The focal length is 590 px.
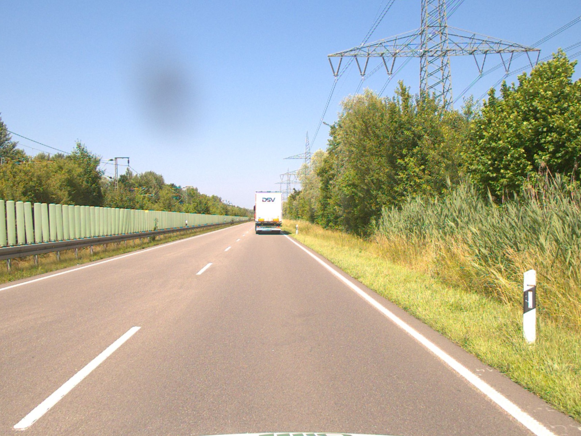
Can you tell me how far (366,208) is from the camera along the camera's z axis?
130 feet

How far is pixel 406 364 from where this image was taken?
20.6 ft

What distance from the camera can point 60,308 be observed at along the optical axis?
32.6ft

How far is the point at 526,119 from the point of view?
16.5 metres

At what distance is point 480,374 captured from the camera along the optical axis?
582cm

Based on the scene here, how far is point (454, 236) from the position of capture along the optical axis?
551 inches

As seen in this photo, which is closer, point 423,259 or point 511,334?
point 511,334

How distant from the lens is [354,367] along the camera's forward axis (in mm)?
6056

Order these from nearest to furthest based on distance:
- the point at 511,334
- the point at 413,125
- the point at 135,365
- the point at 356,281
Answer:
the point at 135,365
the point at 511,334
the point at 356,281
the point at 413,125

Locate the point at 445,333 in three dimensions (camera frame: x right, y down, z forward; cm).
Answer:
(203, 145, 780)

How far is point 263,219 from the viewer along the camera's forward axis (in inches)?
2175

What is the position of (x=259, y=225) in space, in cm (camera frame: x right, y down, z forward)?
(-289, 68, 5528)

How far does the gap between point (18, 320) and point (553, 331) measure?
7.45 meters

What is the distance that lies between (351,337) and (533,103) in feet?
40.6

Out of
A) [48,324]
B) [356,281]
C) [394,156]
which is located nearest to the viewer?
[48,324]

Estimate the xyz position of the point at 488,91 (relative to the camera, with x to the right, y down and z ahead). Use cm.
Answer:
(647, -393, 1941)

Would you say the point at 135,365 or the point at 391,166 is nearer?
the point at 135,365

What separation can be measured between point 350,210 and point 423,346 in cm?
3853

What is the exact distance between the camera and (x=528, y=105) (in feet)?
57.4

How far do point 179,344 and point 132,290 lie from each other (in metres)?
5.58

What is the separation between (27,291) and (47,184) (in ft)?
52.3

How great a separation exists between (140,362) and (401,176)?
27.0m

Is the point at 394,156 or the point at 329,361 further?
the point at 394,156
